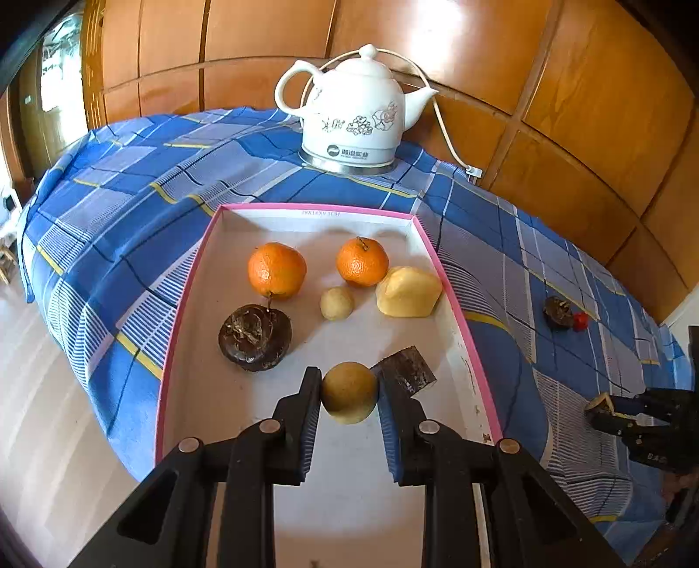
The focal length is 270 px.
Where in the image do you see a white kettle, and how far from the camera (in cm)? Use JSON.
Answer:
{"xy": [356, 118], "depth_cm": 28.6}

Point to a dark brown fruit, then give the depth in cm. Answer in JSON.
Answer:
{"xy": [254, 337], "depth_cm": 14.8}

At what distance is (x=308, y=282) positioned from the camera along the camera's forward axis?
0.211 metres

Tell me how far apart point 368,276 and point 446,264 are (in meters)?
0.089

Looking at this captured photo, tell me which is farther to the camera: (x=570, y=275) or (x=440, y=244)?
(x=570, y=275)

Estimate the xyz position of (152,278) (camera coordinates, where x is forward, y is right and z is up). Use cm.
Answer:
(18.8, -16.9, 2.3)

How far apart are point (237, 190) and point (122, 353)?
0.223 m

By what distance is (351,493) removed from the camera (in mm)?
125

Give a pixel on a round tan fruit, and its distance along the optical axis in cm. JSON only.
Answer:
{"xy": [348, 396], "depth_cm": 10.6}

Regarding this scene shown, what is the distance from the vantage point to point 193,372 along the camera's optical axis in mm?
149

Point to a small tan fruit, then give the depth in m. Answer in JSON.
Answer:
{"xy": [337, 303], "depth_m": 0.181}

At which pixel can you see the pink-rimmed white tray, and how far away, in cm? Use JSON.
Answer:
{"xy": [313, 210], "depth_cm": 23.5}

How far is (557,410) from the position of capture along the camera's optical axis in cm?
18.0

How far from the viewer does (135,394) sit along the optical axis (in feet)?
0.442

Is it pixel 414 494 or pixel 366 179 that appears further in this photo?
pixel 366 179

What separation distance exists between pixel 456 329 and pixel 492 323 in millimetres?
46

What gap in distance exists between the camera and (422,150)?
466mm

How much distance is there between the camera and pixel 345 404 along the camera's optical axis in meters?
0.106

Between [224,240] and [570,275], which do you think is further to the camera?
[570,275]

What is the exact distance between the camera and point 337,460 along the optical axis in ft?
0.446

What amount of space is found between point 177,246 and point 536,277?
428 millimetres

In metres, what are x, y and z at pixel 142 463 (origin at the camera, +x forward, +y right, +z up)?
(0.114, -0.135, -0.105)
